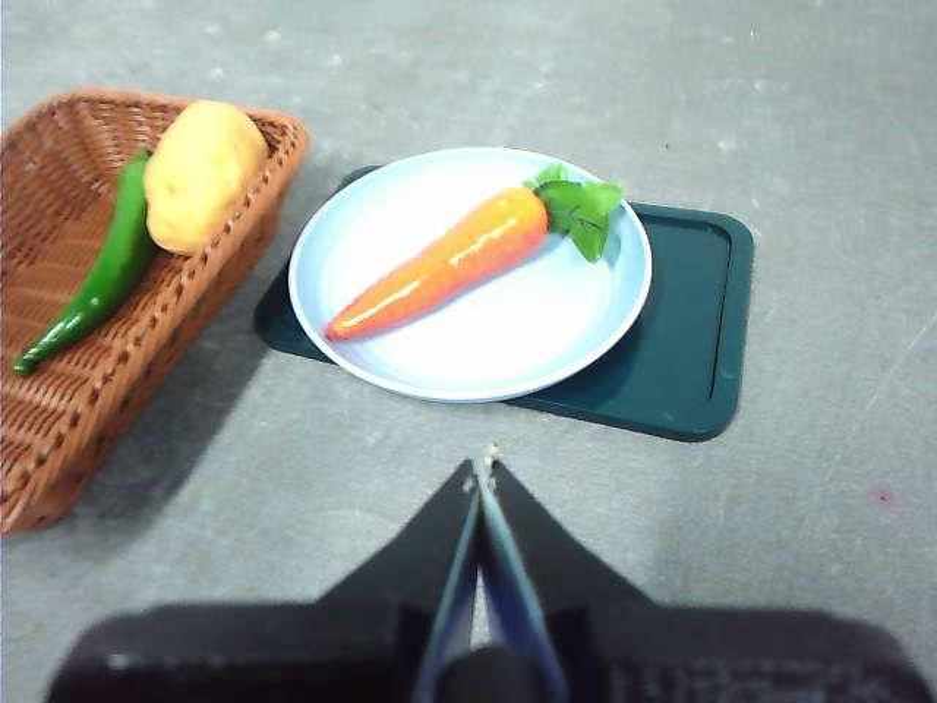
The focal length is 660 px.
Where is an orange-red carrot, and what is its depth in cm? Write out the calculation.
Pixel: (505, 227)
Edges: (364, 334), (542, 201)
Size in pixels = √((542 − 364)² + (334 − 201)²) = 222 px
Actual size ≈ 12.2 cm
Depth = focal length × actual size / size in pixels = 660 × 12.2 / 222 = 36.3 cm
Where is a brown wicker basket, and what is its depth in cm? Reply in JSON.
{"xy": [66, 413], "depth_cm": 26.6}
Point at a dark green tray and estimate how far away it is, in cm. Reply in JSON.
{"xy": [668, 381], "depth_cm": 33.5}
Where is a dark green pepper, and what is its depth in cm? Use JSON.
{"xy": [128, 249], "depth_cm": 36.7}
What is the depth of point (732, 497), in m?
0.30
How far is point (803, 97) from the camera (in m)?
0.49
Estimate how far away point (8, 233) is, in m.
0.40
